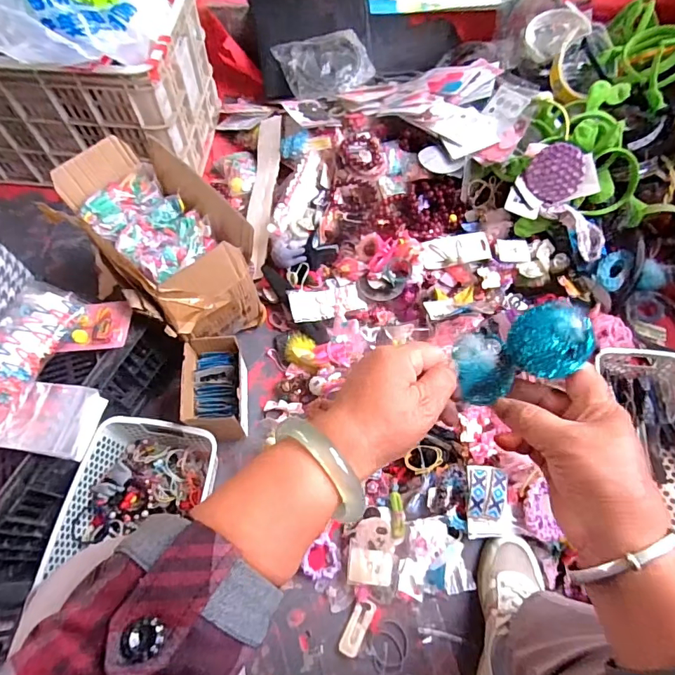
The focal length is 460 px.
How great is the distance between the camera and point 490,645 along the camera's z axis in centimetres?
62.0

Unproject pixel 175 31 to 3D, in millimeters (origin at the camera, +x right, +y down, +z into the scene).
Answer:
(-312, -590, 884)

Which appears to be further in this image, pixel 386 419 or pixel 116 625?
pixel 386 419

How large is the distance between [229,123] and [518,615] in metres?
1.188

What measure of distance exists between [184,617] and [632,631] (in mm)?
233

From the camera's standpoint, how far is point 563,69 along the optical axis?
972mm

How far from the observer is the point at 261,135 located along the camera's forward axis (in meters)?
1.040

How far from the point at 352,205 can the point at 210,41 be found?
616 mm

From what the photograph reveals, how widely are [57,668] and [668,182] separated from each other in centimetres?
115.7

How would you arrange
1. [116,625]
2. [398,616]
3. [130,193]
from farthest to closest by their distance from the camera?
[130,193] → [398,616] → [116,625]

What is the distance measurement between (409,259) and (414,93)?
16.04 inches

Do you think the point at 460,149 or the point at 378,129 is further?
the point at 378,129

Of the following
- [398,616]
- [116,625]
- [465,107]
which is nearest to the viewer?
[116,625]

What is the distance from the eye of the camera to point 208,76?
108.8 centimetres

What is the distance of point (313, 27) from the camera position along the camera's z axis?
3.682 feet

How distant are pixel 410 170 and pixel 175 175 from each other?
461 millimetres

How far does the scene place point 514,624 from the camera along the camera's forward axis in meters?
0.594

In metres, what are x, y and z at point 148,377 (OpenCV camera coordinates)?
(-0.322, 0.067, 0.779)

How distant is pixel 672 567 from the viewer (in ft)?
0.785

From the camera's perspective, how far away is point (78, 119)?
90.7 centimetres

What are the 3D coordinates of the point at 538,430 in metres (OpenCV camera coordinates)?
(0.124, 0.057, 0.283)

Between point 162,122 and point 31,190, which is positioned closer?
point 162,122

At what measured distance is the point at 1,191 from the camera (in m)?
1.111
